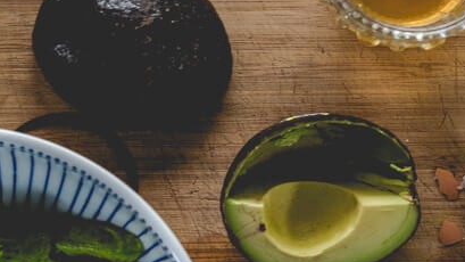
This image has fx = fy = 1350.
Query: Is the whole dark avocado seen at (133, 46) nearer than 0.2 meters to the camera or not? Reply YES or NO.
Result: NO.
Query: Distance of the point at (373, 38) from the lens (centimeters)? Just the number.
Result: 58.7
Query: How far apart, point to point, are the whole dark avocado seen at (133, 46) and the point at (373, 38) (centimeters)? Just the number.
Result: 10.5
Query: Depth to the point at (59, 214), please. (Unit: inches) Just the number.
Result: 22.5
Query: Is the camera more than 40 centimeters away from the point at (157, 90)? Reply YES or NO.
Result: YES.
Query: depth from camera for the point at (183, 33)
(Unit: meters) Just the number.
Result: 0.561
